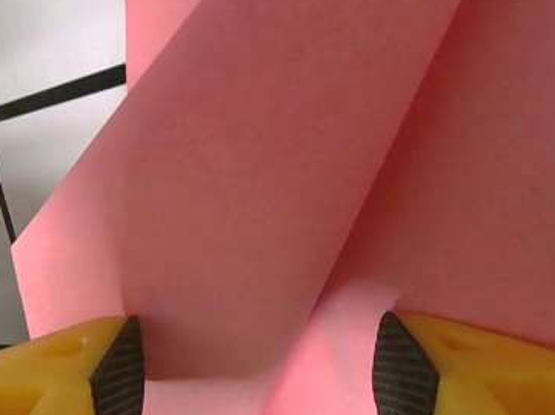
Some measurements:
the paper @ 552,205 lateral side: right
